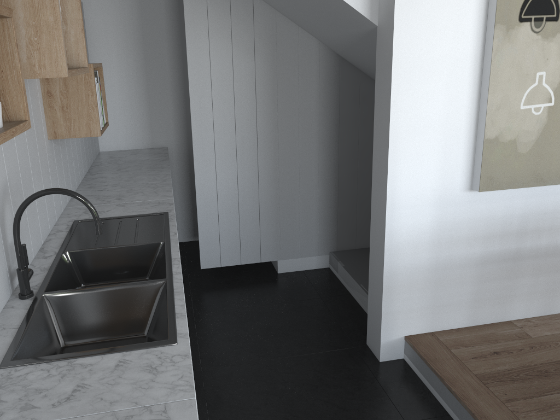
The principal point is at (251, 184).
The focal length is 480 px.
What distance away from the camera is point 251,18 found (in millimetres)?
3219

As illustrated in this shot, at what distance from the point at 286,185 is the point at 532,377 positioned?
1.90m

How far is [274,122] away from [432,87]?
52.6 inches

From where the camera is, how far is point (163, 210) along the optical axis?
8.06 ft

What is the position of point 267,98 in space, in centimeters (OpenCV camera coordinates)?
(11, -60, 337)

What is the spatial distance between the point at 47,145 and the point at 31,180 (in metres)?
0.37

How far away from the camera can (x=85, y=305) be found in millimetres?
1626

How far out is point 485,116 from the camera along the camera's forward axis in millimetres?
2315

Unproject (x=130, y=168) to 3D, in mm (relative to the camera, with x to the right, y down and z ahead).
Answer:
(-858, -109, 3419)

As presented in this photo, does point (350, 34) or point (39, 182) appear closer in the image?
point (39, 182)

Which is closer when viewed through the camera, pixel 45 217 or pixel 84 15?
pixel 45 217

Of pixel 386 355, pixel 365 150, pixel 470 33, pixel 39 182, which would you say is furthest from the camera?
pixel 365 150

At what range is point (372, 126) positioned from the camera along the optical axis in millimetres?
3571

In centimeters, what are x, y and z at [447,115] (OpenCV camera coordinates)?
(94, -33, 234)

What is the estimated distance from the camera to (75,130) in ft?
7.61

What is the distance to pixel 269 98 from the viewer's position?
3377 millimetres

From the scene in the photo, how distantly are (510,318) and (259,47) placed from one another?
226 centimetres

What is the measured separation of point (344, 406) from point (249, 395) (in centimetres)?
47

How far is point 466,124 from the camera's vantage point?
237 centimetres

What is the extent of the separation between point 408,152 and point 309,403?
130cm

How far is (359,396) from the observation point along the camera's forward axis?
7.78 ft

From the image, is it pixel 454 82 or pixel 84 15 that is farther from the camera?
pixel 84 15

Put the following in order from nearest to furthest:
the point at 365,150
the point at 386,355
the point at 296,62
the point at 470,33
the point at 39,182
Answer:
1. the point at 39,182
2. the point at 470,33
3. the point at 386,355
4. the point at 296,62
5. the point at 365,150
